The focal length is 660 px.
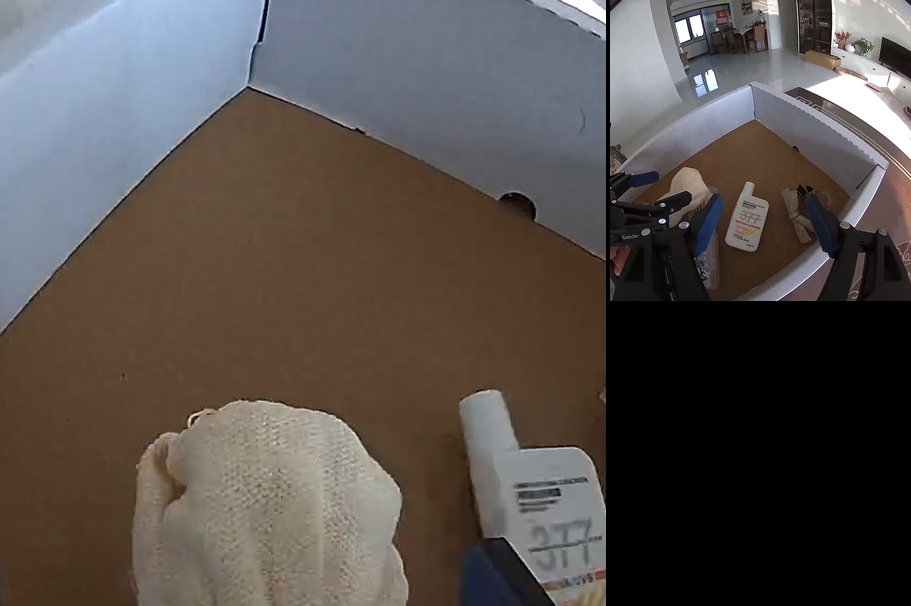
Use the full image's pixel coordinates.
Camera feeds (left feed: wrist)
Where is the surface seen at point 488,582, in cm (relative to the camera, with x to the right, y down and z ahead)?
(3.1, 4.4, 9.6)

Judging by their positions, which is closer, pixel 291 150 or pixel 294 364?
pixel 294 364

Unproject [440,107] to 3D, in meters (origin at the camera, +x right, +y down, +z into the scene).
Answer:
(0.058, -0.081, 0.259)

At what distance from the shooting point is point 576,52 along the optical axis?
21.5cm

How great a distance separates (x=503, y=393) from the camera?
21.9 cm

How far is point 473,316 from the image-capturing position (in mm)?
236

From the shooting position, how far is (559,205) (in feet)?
0.865

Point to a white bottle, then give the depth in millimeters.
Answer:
(550, 514), 172 millimeters

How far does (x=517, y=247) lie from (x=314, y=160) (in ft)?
0.299

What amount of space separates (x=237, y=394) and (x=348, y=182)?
108mm

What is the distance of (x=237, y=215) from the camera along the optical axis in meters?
0.245

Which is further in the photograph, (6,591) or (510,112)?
(510,112)

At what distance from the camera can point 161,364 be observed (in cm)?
20.2

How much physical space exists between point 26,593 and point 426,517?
11.9cm

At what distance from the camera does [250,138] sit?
0.272 meters

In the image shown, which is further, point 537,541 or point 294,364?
point 294,364

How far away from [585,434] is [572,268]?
0.077 metres

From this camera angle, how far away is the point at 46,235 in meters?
0.201
